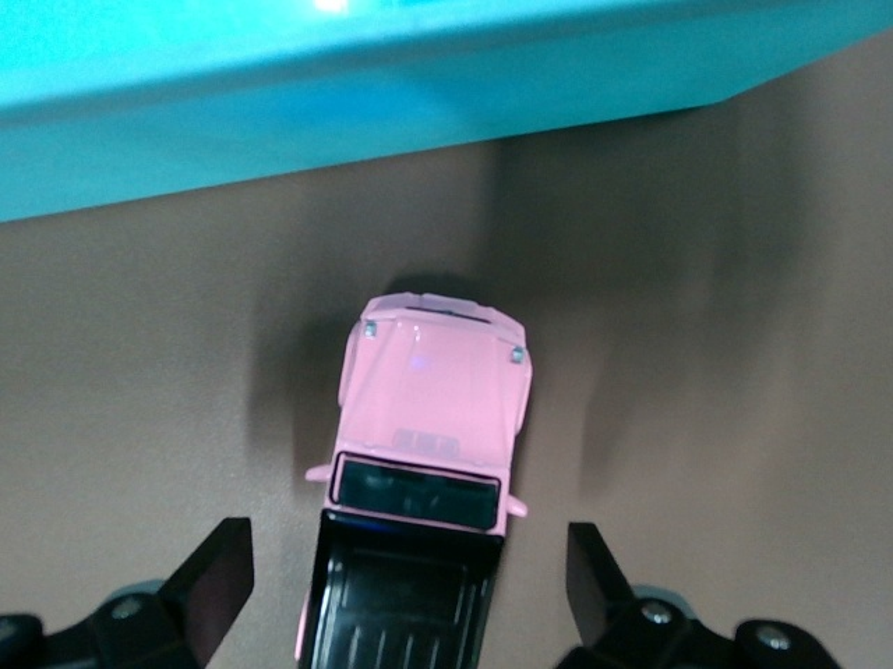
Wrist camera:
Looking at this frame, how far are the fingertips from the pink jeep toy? 3.5 cm
